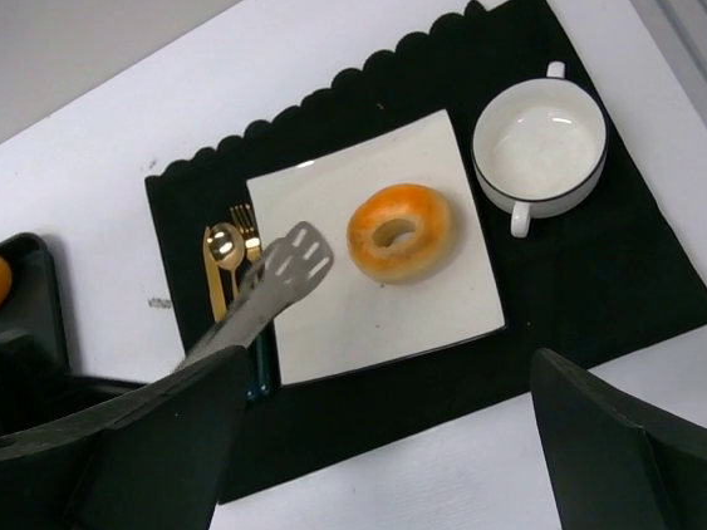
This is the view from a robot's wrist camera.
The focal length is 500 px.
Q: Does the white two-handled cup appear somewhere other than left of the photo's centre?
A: Yes
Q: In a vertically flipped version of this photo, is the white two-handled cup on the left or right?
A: Right
